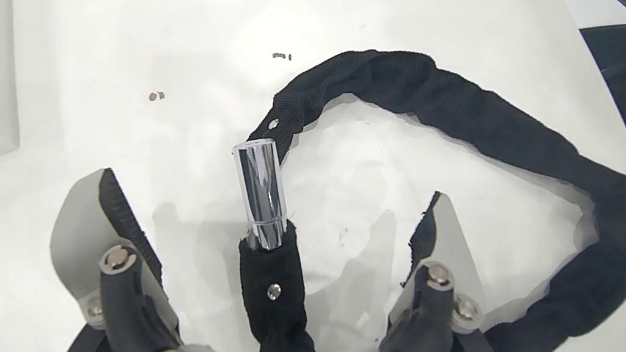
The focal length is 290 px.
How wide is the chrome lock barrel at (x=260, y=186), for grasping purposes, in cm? About 1.6 cm, judging by the image.
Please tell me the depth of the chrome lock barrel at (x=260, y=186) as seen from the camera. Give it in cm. Looks like 11.6 cm.
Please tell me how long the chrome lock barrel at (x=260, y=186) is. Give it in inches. Maybe 1.7 in.
